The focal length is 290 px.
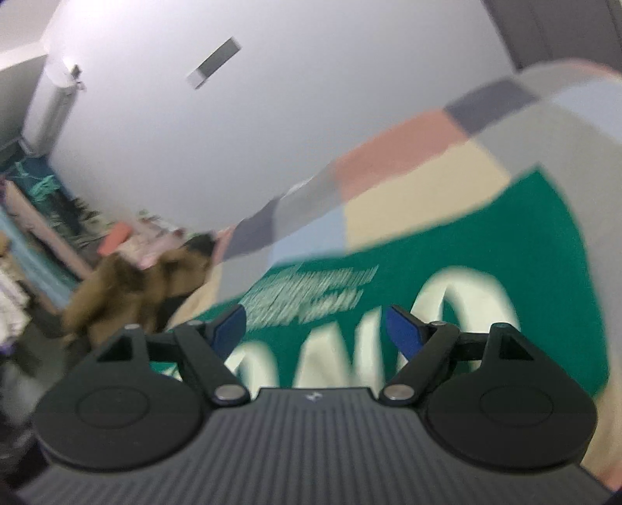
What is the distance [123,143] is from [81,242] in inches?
28.56

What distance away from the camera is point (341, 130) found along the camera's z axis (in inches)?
58.29

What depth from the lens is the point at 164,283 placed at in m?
0.621

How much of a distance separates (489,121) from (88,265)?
210.6 cm

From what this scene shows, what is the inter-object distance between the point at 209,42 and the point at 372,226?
4.659ft

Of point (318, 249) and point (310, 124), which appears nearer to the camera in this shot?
point (318, 249)

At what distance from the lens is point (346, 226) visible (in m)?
0.439

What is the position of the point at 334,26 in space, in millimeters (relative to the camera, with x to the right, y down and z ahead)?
(98, -1058, 1120)

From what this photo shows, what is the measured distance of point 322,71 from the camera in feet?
4.189

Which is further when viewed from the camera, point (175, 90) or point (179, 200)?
point (179, 200)

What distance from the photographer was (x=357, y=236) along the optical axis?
0.410m

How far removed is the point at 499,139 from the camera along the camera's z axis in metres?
0.333

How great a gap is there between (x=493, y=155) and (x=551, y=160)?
8.8 cm

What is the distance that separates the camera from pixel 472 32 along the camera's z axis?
104.1 centimetres

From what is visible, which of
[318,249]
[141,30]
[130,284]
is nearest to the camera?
[318,249]

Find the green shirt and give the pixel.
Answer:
(311, 291)

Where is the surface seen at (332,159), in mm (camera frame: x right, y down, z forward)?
(101, -470, 1591)

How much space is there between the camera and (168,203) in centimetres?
178.3
